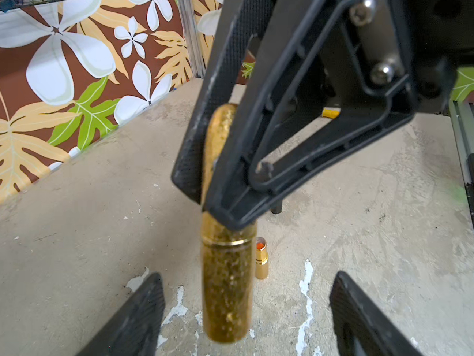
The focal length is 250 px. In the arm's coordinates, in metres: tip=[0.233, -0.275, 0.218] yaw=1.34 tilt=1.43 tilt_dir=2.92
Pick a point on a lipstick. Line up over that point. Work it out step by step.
Lipstick: at (226, 288)
Going straight down, the gripper lands at: (251, 286)
Gap right in the picture ≈ -0.006 m
Gap up in the picture ≈ -0.010 m
Picture right, in the arm's axes = (cos(yaw), sin(yaw)) = (cos(1.34), sin(1.34)) = (0.229, 0.973)
Picture up, in the arm's axes = (-sin(yaw), cos(yaw)) = (-0.973, 0.229)
Move = gap right · picture right + gap up · picture up = -0.006 · (0.229, 0.973) + (-0.010) · (-0.973, 0.229) = (0.008, -0.008) m
Target = tip + move = (0.233, -0.275) + (0.008, -0.008) = (0.241, -0.283) m
Distance to move = √(0.008² + (-0.008)²) = 0.011 m
Lined up already (within 0.02 m)? 0.011 < 0.02, so yes
